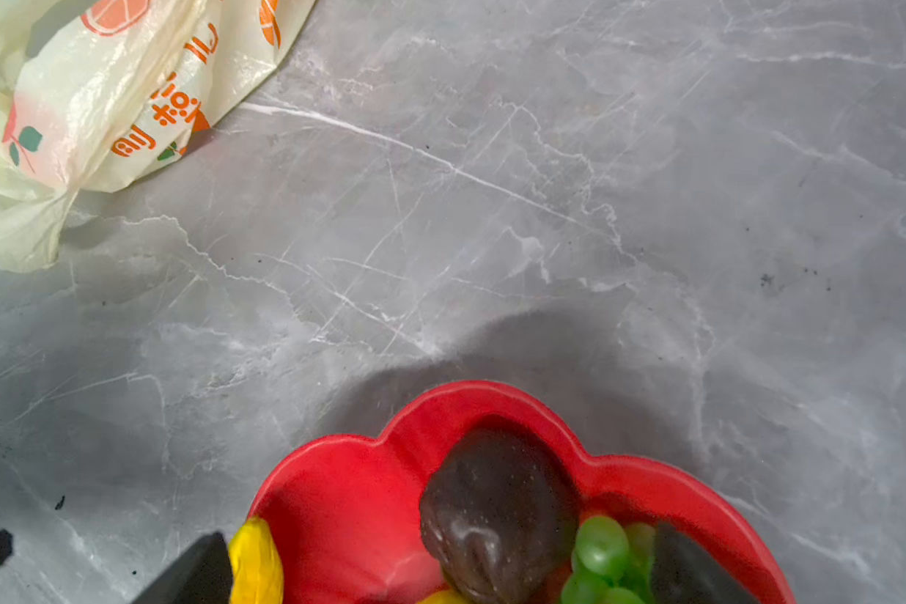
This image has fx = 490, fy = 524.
| the bag at <56, 77> height off gripper centerline, wrist view | Up by 2.4 inches |
| L/R of the red plate at <340, 495> w.r.t. gripper | Left |
| fingertip approach offset of the bag at <56, 77> | 8.9 inches |
| the bag at <56, 77> side-to-side offset from the jaws | Left by 8.2 inches |
| the red plate at <340, 495> depth along approach from the fingertips | 4.0 inches |
